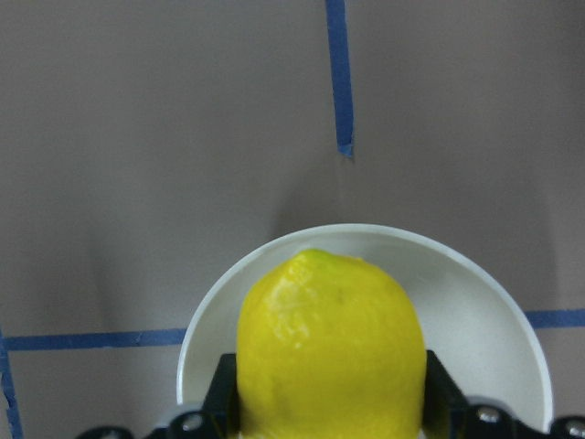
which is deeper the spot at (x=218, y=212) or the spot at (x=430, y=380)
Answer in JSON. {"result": "spot at (x=218, y=212)"}
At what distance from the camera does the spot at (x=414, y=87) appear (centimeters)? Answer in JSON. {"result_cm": 21.2}
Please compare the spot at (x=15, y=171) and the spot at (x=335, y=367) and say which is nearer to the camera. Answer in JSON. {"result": "spot at (x=335, y=367)"}
